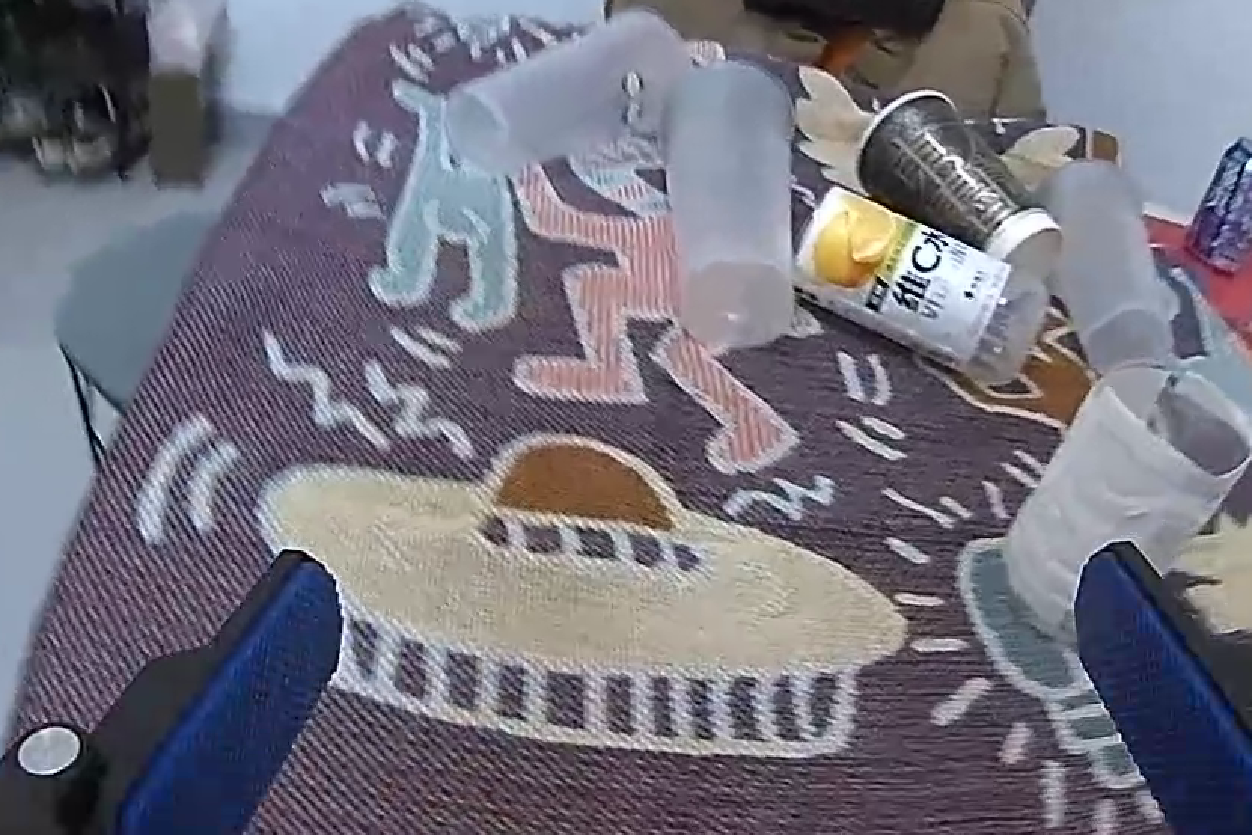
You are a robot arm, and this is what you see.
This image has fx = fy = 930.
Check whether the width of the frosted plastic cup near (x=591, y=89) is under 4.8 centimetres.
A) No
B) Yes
A)
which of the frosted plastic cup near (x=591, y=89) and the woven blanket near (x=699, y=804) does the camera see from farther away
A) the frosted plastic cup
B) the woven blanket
A)
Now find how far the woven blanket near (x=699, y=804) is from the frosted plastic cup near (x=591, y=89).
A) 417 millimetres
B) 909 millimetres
A)
